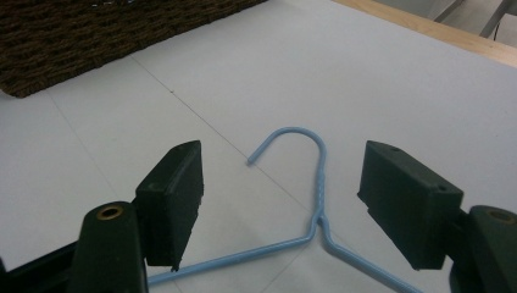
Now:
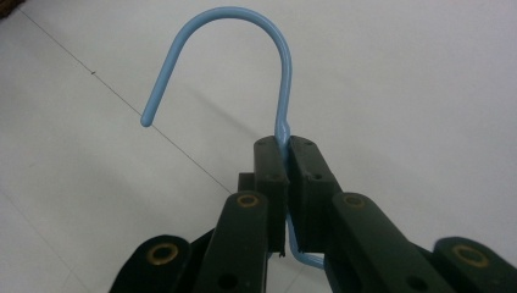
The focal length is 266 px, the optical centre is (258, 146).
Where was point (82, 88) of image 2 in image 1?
[161, 98]
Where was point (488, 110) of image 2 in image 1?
[463, 140]
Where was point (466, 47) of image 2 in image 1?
[441, 102]
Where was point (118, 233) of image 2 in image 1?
hidden
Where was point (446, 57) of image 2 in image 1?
[427, 107]
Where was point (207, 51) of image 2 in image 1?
[254, 87]
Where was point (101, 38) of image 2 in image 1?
[180, 73]
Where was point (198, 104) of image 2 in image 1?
[244, 115]
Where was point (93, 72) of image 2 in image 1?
[171, 91]
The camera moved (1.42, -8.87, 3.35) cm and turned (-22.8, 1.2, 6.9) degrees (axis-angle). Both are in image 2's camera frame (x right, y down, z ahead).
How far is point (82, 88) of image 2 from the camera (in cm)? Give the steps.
Same point in image 1: (161, 98)
Lens distortion: small
With the camera's turn undone = (161, 98) rotated by (22.8, -1.2, -6.9) degrees = (125, -12)
Disparity in y = -12 - 88 = -100 px
Pixels from centre = -12 - 146 = -158 px
Depth = (focal length · move down - pixels from centre · move ahead) / disparity = (266 · (-8.87) - (-158) · 3.35) / (-100) = (-2359.42 - (-529.3)) / (-100) = -1830.12 / (-100) = 18.3 cm
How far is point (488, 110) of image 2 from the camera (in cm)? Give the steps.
Same point in image 1: (463, 140)
Lens distortion: small
With the camera's turn undone = (463, 140) rotated by (22.8, -1.2, -6.9) degrees = (468, 0)
Disparity in y = 0 - 110 = -110 px
Pixels from centre = 0 - 146 = -146 px
Depth = (focal length · move down - pixels from centre · move ahead) / disparity = (266 · (-8.87) - (-146) · 3.35) / (-110) = (-2359.42 - (-489.1)) / (-110) = -1870.32 / (-110) = 17.0 cm
